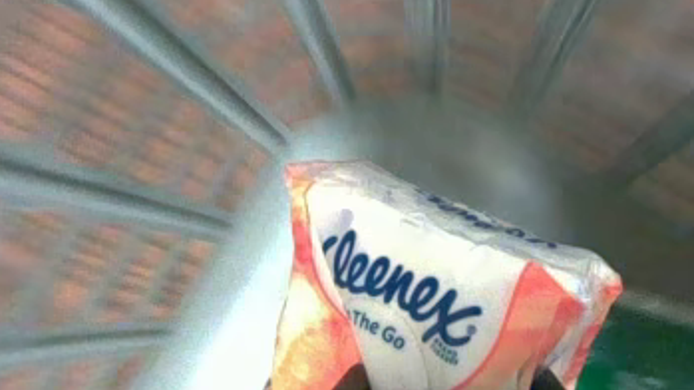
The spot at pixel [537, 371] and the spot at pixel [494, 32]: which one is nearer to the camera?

When the spot at pixel [537, 371] and the spot at pixel [494, 32] are compared by distance to the camera, the closer is the spot at pixel [537, 371].

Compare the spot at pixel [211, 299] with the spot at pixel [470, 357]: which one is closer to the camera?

The nearer to the camera, of the spot at pixel [211, 299] and the spot at pixel [470, 357], is the spot at pixel [470, 357].

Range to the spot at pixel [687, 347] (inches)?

From the lens, the spot at pixel [687, 347] is about 8.4 in away.

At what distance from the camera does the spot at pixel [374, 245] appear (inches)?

The camera is separated from the spot at pixel [374, 245] by 3.7 in.

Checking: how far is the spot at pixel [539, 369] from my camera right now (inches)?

The camera is separated from the spot at pixel [539, 369] by 3.4 in.

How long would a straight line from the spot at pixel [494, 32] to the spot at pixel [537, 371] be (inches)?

The distance separating the spot at pixel [494, 32] and the spot at pixel [537, 371] is roughly 7.7 in.

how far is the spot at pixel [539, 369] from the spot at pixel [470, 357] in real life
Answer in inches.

Going straight from the spot at pixel [470, 357] to the spot at pixel [539, 369] covers 0.4 in.

